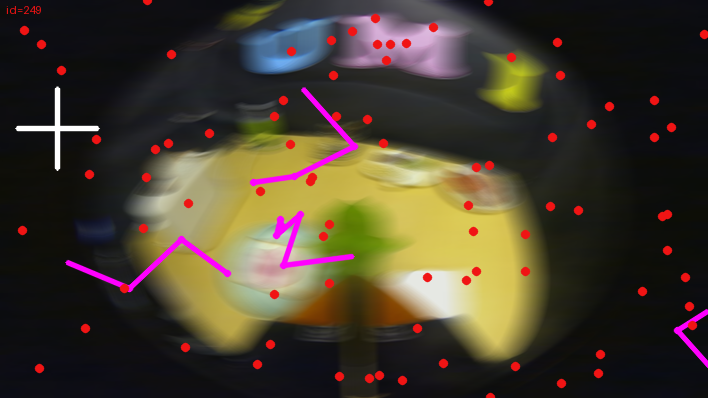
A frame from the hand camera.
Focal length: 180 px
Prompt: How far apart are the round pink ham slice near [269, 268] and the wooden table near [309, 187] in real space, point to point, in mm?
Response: 256 millimetres

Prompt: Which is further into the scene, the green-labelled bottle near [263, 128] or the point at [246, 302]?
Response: the green-labelled bottle near [263, 128]

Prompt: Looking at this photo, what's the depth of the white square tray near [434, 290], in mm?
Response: 257 millimetres

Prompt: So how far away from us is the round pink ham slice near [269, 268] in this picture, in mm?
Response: 253 millimetres

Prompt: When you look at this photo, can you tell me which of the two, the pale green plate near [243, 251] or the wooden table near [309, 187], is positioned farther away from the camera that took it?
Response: the wooden table

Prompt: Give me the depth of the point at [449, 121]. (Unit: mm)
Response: 519 millimetres

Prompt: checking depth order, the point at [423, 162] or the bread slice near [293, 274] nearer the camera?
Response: the bread slice near [293, 274]

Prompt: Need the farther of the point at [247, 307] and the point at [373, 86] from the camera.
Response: the point at [373, 86]

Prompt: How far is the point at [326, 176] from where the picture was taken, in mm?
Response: 487 millimetres

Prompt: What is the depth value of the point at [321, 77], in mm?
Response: 485 millimetres

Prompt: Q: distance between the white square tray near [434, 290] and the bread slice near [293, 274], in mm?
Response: 234 millimetres

